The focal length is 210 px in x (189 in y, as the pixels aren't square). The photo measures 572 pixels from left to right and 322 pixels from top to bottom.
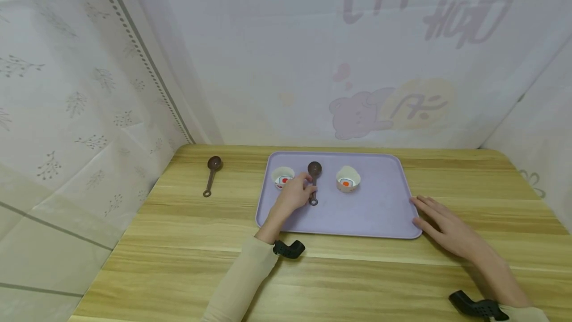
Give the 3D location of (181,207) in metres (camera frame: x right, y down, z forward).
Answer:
(-0.285, 0.133, 0.536)

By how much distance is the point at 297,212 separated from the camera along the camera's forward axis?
20.30 inches

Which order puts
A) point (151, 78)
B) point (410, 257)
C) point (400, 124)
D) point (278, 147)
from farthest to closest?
1. point (278, 147)
2. point (400, 124)
3. point (151, 78)
4. point (410, 257)

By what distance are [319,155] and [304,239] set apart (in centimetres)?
26.9

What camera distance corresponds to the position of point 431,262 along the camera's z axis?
1.406 feet

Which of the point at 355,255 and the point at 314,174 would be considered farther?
the point at 314,174

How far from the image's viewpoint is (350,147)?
0.620 meters

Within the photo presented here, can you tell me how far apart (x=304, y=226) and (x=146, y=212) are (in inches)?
15.93

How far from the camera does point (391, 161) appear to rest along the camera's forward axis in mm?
595

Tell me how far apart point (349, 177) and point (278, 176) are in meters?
0.185

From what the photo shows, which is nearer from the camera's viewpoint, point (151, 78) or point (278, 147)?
point (151, 78)

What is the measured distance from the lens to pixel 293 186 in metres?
0.465

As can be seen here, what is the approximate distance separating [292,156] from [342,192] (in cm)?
18.6

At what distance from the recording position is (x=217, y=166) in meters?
0.614

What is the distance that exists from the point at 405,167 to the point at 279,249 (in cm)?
43.2

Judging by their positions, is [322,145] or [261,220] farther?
[322,145]

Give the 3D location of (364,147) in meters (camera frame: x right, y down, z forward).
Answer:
(0.217, -0.043, 0.623)

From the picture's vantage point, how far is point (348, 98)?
49.9 centimetres

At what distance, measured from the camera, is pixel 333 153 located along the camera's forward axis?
0.627 metres

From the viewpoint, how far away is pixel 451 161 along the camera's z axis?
1.953ft

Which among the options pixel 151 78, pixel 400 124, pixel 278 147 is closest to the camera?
pixel 151 78

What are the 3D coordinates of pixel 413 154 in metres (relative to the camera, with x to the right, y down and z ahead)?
(0.357, -0.022, 0.616)

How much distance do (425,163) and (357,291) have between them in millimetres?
421
